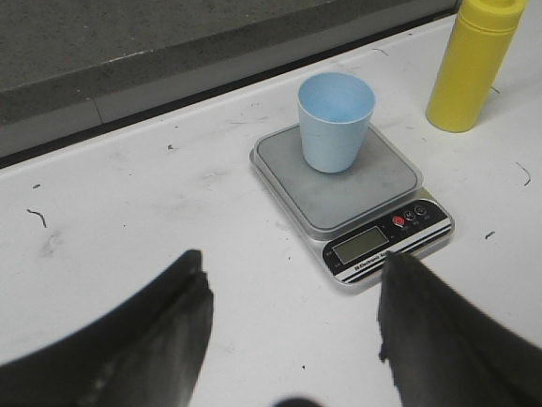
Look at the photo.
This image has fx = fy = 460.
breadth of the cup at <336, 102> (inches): 2.6
